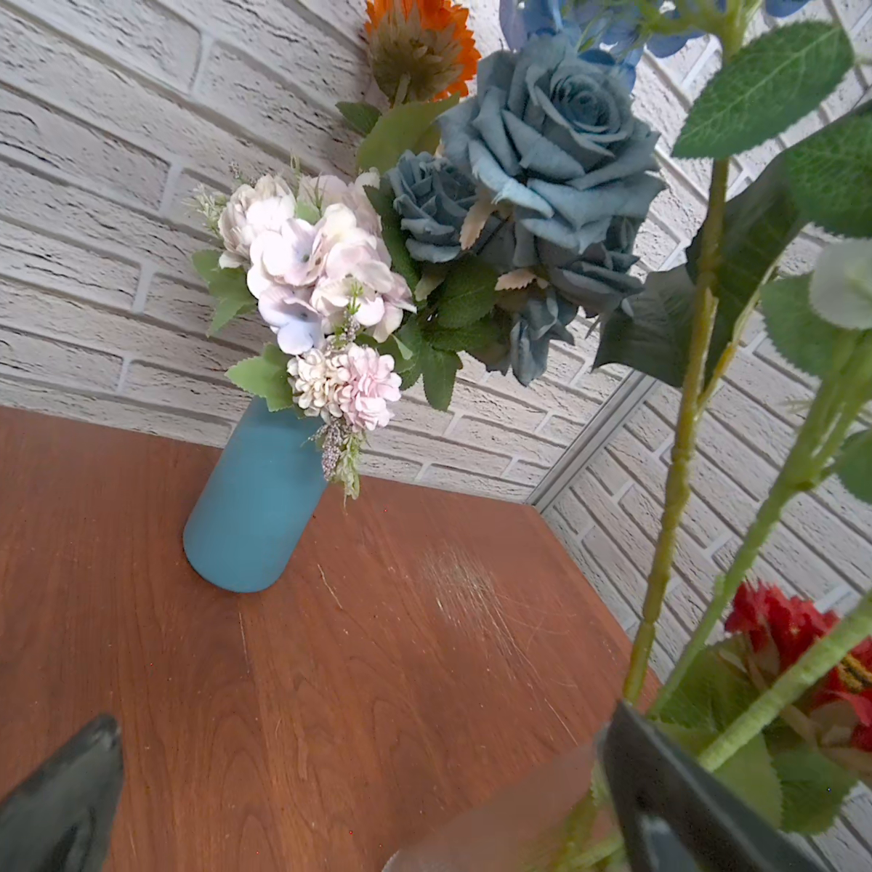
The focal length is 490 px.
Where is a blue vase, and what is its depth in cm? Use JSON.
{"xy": [264, 488], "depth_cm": 38.3}
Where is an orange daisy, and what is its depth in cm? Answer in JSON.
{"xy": [424, 56], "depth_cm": 36.3}
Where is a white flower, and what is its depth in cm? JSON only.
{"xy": [259, 207], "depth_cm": 26.6}
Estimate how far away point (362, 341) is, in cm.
27.7
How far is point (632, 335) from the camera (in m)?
0.265
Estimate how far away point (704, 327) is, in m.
0.212
